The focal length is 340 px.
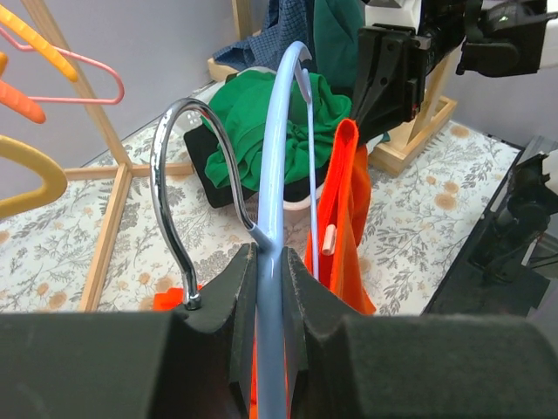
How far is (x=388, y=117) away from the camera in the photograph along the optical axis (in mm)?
383

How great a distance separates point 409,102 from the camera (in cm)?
37.0

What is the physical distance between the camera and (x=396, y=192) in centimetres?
66.6

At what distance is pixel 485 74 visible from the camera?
37.6 cm

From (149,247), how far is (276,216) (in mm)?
517

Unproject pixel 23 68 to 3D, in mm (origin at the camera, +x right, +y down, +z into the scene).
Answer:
(-436, -253, 593)

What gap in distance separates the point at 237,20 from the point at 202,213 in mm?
525

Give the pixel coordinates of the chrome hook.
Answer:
(159, 166)

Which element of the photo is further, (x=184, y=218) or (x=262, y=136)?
(x=184, y=218)

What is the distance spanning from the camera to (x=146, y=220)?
0.650 meters

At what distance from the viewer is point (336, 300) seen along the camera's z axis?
8.6 cm

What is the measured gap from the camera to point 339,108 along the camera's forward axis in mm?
555

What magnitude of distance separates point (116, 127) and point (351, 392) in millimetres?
870

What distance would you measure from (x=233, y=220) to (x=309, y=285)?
1.807 feet

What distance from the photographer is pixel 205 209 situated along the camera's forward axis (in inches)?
25.94

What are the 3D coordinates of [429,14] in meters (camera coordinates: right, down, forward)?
(0.167, -0.210, 0.359)

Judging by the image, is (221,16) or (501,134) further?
(221,16)

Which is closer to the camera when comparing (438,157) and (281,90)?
(281,90)
